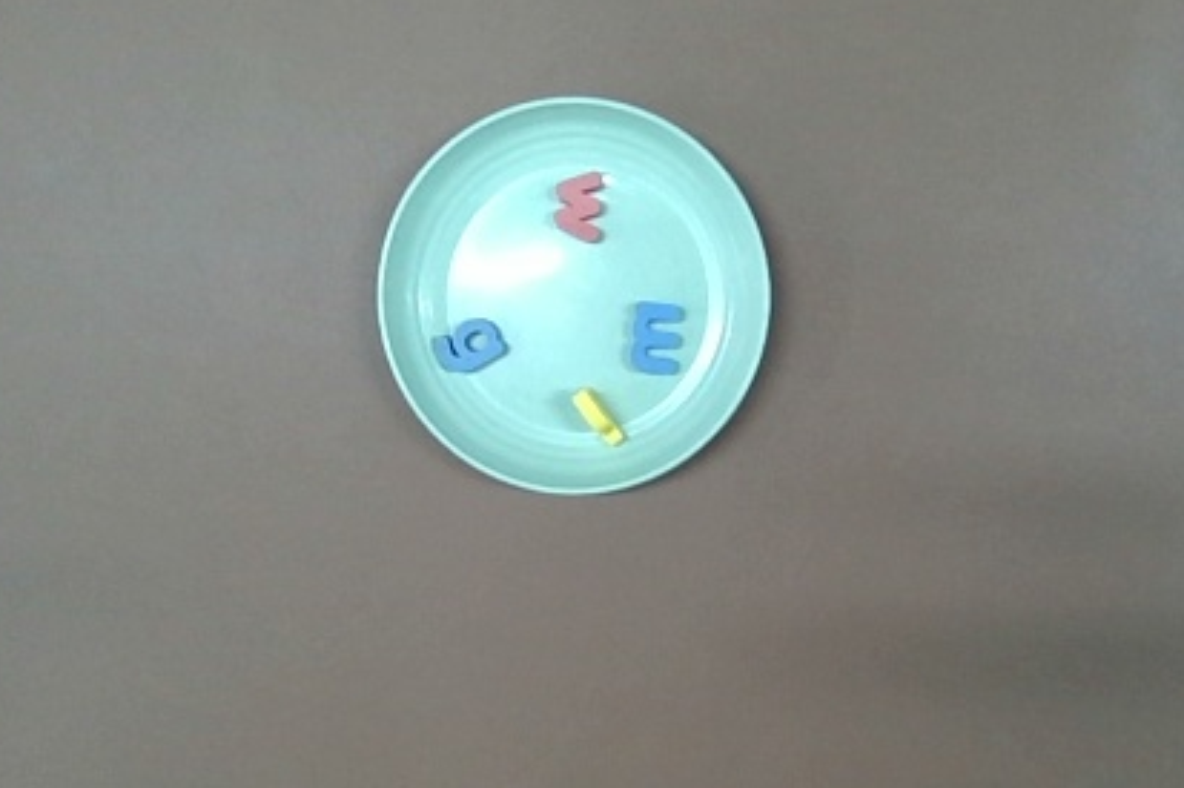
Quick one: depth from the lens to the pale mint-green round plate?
58.1 cm
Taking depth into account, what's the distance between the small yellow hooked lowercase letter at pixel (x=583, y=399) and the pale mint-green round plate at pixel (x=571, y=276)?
6.5 cm
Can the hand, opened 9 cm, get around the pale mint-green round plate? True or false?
False
